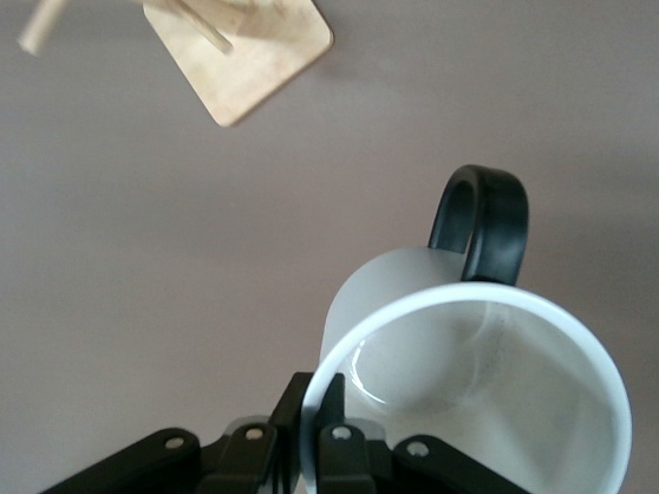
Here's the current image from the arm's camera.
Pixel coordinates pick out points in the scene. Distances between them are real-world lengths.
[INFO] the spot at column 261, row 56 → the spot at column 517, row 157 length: 0.283 meters
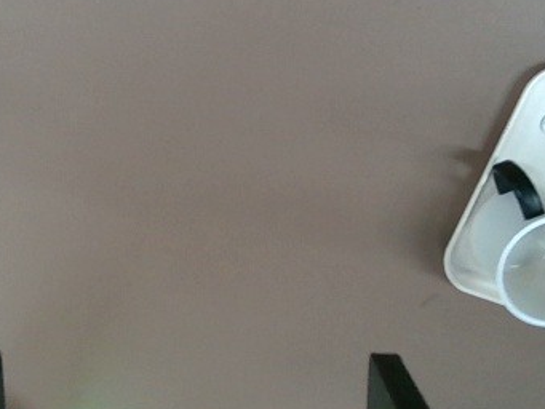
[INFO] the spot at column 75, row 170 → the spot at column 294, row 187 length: 0.201 meters
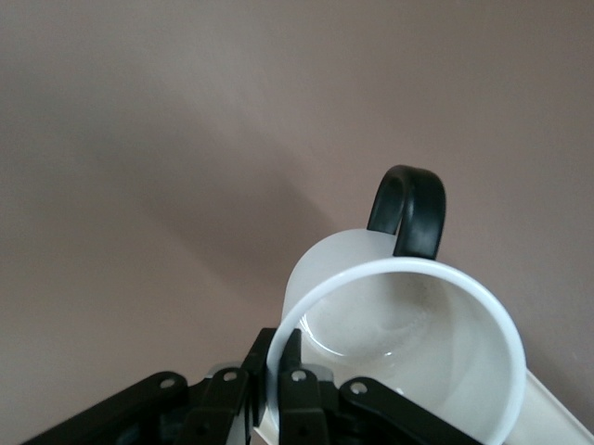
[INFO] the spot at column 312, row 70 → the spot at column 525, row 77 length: 0.192 meters
